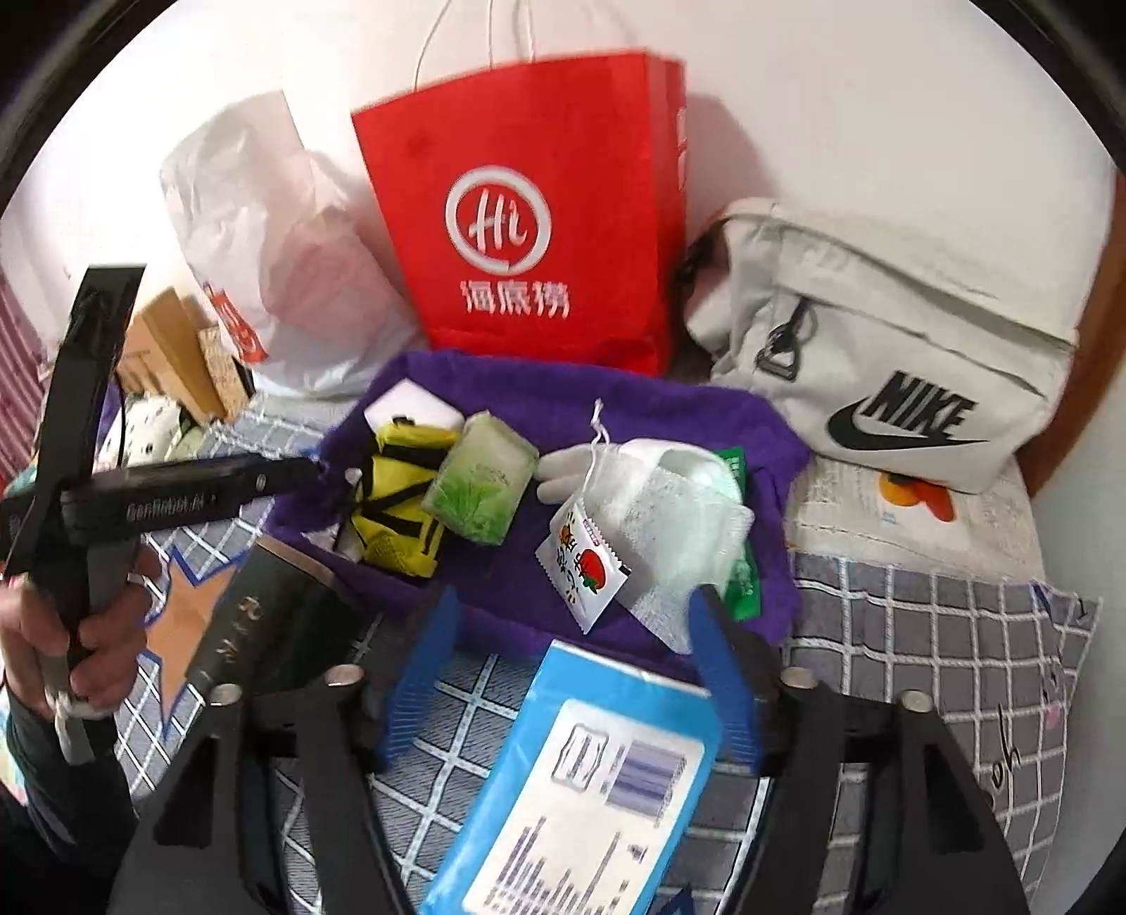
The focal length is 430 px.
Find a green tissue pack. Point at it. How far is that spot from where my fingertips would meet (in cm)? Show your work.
Where the fingertips would meet: at (576, 598), depth ≈ 12.9 cm
Green tissue pack: at (483, 478), depth ≈ 26.7 cm
Ahead = object depth − fingertip depth = 26.7 − 12.9 = 13.8 cm
Right of the fingertips ≈ -5.7 cm
Down from the fingertips ≈ -3.7 cm
Straight-line distance = √(ahead² + right² + down²) = √(13.8² + (-5.7)² + (-3.7)²) = 15.4 cm
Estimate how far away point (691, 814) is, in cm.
13.3
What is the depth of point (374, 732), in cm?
6.5
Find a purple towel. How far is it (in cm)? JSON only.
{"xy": [634, 415], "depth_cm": 33.4}
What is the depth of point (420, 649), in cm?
9.0
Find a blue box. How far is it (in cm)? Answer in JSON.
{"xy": [585, 782], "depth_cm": 14.5}
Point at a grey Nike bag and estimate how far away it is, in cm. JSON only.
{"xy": [894, 352], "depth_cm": 22.1}
